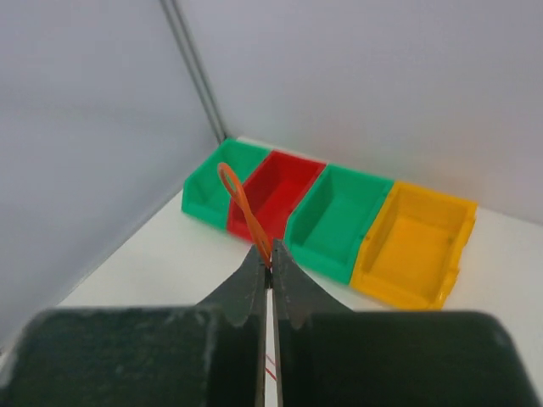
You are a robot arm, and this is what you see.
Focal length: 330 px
Input: am i right that point <187, 67> is further from camera than point <274, 51>
Output: yes
Input: Measure how far point <501, 175> and point <355, 121> are from each other. Report lengths in centimetres.
Output: 24.6cm
Input: How much distance separates the camera from point <355, 121>? Report lengths in centimetres.
Output: 59.6cm
